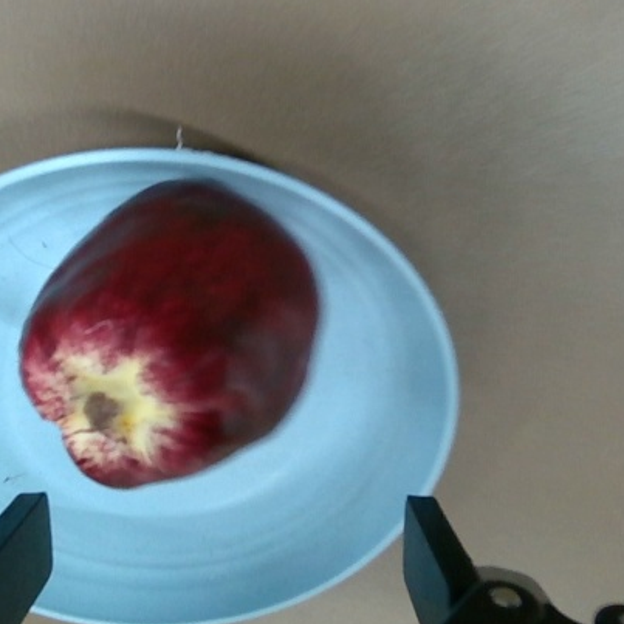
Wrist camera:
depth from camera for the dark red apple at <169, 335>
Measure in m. It's roughly 0.128 m from the lens.
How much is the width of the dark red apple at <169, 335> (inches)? Close to 3.1 in.
